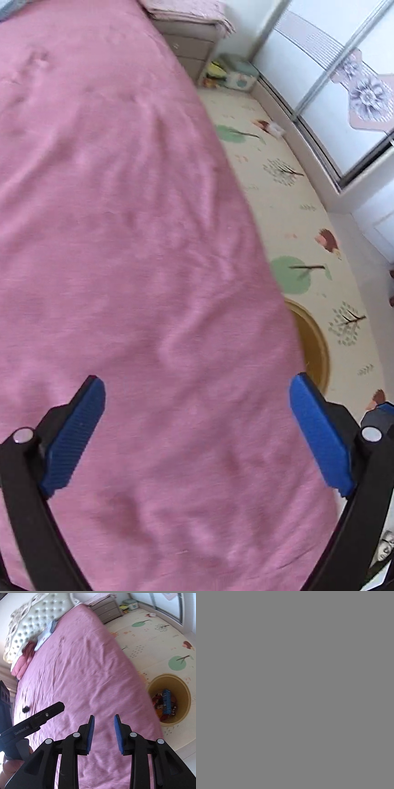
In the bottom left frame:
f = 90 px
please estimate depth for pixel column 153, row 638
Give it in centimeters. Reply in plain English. The distance between the lens and pixel column 153, row 638 is 77.6 cm.
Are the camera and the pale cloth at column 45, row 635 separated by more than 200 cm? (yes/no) No.
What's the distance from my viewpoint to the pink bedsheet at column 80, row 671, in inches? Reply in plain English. The distance from the camera to the pink bedsheet at column 80, row 671 is 15.1 in.
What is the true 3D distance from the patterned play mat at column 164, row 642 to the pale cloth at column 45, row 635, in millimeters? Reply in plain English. As the crow flies, the patterned play mat at column 164, row 642 to the pale cloth at column 45, row 635 is 1579 mm.
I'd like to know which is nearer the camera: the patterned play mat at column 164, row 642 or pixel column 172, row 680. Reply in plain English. Out of the patterned play mat at column 164, row 642 and pixel column 172, row 680, closest to the camera is pixel column 172, row 680.
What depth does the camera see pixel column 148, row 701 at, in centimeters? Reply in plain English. Pixel column 148, row 701 sits 23.9 cm from the camera.
